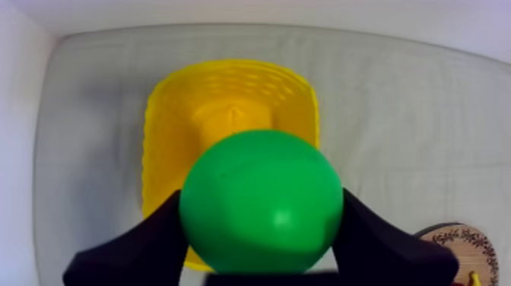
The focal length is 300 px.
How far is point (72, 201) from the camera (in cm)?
39.3
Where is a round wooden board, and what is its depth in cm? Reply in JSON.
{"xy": [455, 236], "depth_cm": 39.3}
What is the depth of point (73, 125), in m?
0.40
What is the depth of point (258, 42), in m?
0.42
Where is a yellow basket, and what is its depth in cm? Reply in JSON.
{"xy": [224, 97], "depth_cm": 39.8}
